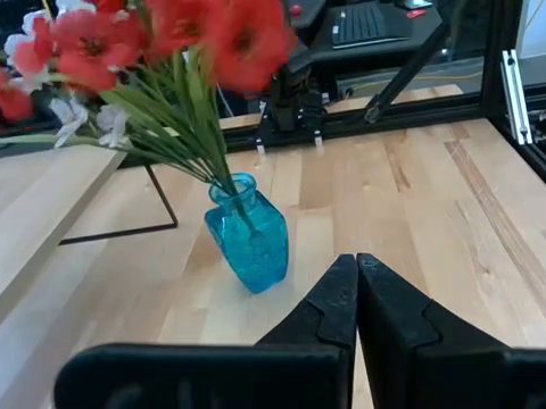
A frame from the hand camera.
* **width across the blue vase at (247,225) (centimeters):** 6.7
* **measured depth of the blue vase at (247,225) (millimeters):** 357
